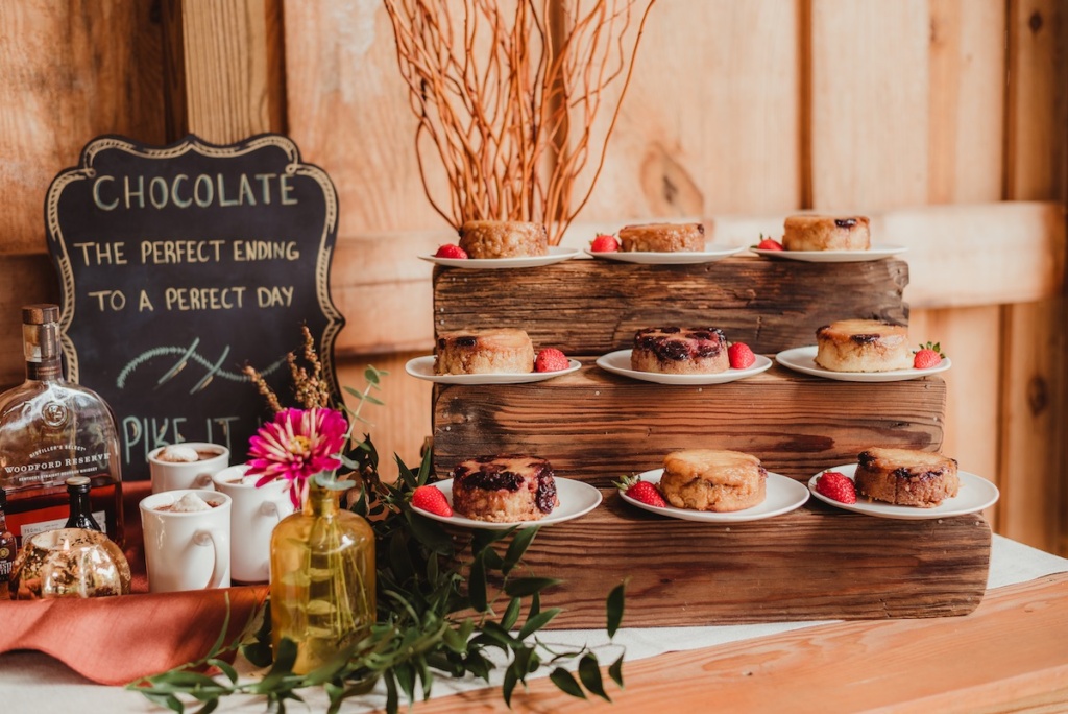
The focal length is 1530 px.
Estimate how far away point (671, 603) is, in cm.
130.5
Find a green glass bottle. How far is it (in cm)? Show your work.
Position in the image: (321, 578)
Edges: (311, 670), (328, 489)
Size in pixels = √((328 - 311)² + (670 - 489)²) = 182 px
Actual size ≈ 14.1 cm
Distance from the camera = focal length × actual size / size in pixels = 1530 × 14.1 / 182 = 118.5 cm
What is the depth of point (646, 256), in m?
1.39
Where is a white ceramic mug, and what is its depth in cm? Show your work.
Position in the image: (252, 521)
Edges: (245, 463), (255, 581)
Size in pixels = √((255 - 245)² + (581 - 463)²) = 118 px
Actual size ≈ 10.4 cm
Distance from the camera = focal length × actual size / size in pixels = 1530 × 10.4 / 118 = 134.8 cm
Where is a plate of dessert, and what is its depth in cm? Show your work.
Position in the image: (904, 486)
Edges: (808, 480), (998, 493)
Size in pixels = √((998 - 808)² + (493 - 480)²) = 190 px
Actual size ≈ 16.2 cm
Distance from the camera = focal length × actual size / size in pixels = 1530 × 16.2 / 190 = 130.5 cm
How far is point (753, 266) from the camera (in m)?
1.43
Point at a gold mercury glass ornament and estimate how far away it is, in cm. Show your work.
Position in the image: (70, 567)
Edges: (11, 569), (128, 564)
Size in pixels = √((128 - 11)² + (569 - 564)²) = 117 px
Actual size ≈ 9.7 cm
Distance from the camera = focal length × actual size / size in pixels = 1530 × 9.7 / 117 = 126.8 cm
